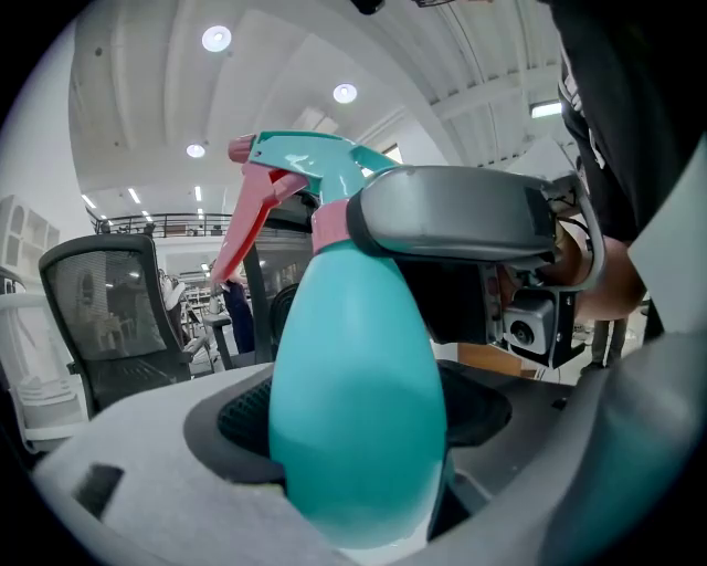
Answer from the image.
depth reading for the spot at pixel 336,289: 78 mm
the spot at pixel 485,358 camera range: 807 mm
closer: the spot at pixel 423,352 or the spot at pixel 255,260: The spot at pixel 423,352
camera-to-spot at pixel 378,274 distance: 82 mm
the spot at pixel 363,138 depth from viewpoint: 3634 mm
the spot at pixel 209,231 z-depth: 4048 mm
